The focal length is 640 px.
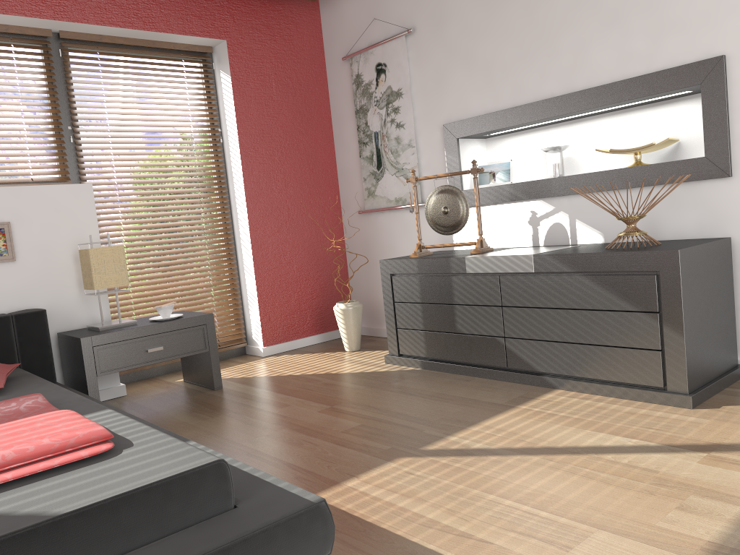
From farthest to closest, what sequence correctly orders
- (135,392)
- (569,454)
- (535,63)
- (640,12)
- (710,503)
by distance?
(135,392), (535,63), (640,12), (569,454), (710,503)

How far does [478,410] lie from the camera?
106 inches

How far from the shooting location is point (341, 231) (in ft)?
15.7

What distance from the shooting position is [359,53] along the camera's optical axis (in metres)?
4.36

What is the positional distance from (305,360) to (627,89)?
7.88 ft

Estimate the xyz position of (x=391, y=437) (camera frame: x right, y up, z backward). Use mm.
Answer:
(82, -615, -2462)

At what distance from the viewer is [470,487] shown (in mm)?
1944

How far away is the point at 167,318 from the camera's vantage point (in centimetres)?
346

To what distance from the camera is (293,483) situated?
212cm

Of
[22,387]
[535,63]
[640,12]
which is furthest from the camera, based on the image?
[535,63]

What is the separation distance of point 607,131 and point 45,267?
3057mm

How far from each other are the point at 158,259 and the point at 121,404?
39.5 inches

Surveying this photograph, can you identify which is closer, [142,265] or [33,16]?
[33,16]

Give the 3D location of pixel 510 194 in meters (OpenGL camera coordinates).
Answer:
(0.79, 0.46, -3.60)

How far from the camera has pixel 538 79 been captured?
3.39m

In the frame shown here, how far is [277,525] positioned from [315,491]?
61 cm

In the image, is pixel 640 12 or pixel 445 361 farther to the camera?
pixel 445 361

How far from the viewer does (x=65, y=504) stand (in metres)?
1.34

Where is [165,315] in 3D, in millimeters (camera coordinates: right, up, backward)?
(-1102, -205, -3458)

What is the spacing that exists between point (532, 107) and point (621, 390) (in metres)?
1.59

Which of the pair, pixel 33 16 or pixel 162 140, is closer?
pixel 33 16

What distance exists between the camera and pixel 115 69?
12.9 feet

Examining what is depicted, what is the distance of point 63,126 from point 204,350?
1.57 m
